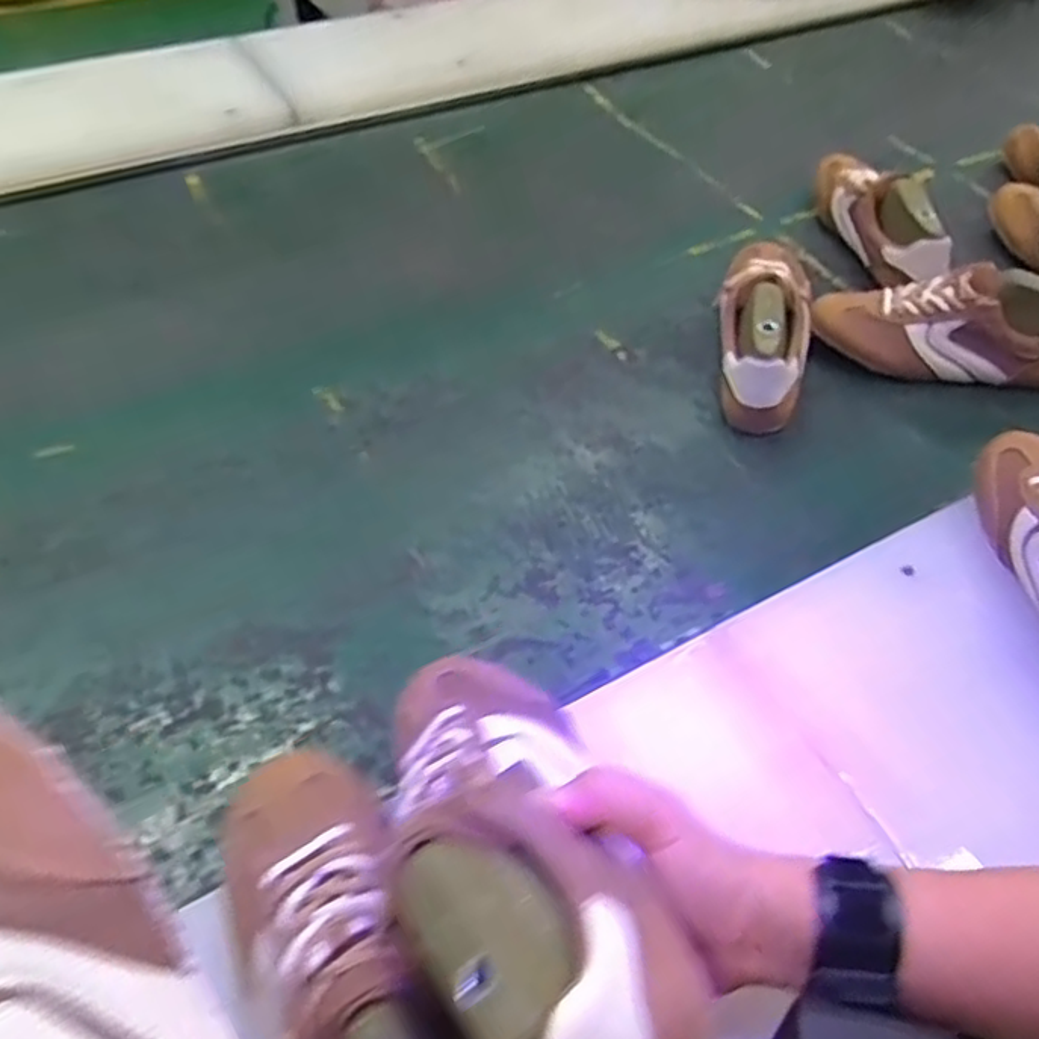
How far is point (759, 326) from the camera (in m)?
0.75
